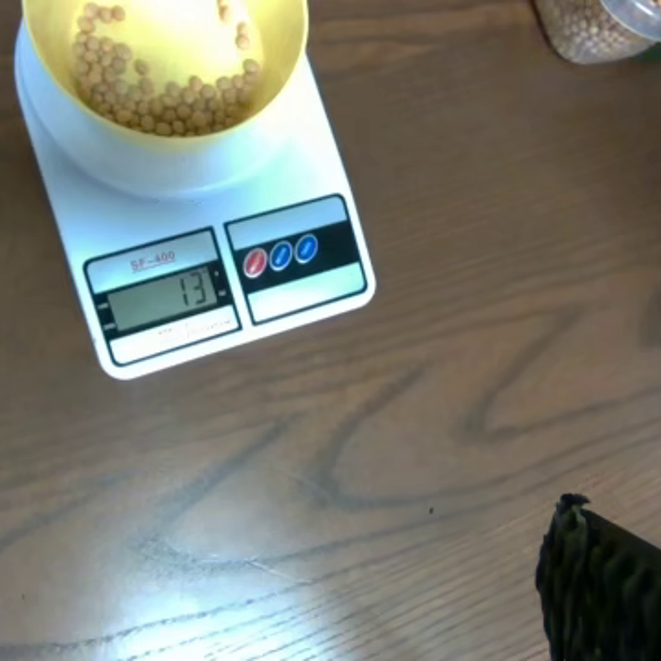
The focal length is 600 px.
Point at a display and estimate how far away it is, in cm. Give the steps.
Location: (175, 294)
Edges: (112, 313), (212, 284)
Span in the image = √((212 − 112)² + (313 − 284)²) = 104 px
Physical span ≈ 5.2 cm
Distance from the camera = focal length × physical span / span in the image = 600 × 5.2 / 104 = 30.0 cm
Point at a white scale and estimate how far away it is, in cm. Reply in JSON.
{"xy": [208, 268], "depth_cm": 30.7}
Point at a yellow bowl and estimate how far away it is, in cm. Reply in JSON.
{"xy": [179, 37], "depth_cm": 29.1}
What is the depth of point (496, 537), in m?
0.344
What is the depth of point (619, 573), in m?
0.079
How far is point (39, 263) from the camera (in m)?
0.310
